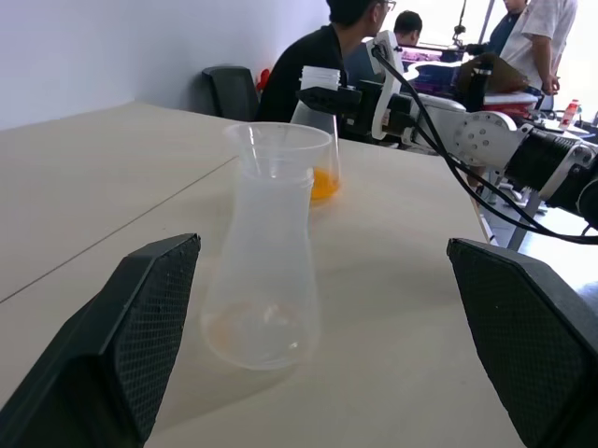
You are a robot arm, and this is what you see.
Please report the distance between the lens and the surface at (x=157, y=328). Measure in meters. 0.07
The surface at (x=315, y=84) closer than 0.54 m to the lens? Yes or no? yes
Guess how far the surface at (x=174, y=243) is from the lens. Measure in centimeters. 9
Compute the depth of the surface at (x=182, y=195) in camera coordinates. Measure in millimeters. 484
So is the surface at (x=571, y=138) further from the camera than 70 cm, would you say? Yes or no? no
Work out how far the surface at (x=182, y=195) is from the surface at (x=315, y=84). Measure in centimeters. 22
